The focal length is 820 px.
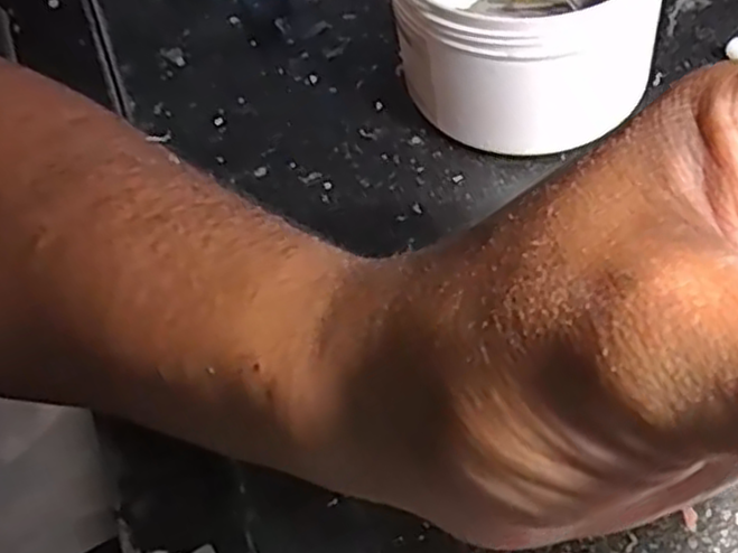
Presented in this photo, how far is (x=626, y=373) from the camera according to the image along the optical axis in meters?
0.093

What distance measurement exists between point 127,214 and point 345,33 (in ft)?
0.570

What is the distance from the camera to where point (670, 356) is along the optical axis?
0.295 feet

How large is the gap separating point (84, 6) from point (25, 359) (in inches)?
8.09

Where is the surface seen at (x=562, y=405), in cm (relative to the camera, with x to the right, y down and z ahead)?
(2.5, 1.7, 10.2)

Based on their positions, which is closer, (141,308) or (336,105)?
(141,308)

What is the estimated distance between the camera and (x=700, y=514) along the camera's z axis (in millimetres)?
203

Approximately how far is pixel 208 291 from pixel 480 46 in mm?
123

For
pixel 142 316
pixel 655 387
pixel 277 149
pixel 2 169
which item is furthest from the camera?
pixel 277 149

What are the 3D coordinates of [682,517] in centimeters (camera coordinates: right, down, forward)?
(8.2, 6.3, 20.3)

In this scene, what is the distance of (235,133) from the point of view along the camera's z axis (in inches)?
12.22

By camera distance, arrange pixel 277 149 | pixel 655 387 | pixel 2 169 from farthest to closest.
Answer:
pixel 277 149 > pixel 2 169 > pixel 655 387

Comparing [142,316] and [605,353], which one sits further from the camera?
[142,316]

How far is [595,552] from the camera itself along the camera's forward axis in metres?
0.203

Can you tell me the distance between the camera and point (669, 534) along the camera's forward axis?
0.202 meters

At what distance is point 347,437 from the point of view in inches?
5.53

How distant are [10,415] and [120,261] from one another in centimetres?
113.9

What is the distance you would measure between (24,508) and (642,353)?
3.772 ft

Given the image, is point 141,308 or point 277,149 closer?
point 141,308

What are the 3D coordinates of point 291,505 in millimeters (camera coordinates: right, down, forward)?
(-20, 62, 227)

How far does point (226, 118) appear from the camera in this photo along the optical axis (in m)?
0.314

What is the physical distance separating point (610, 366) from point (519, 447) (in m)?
0.021

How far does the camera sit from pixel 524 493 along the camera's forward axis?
113 mm
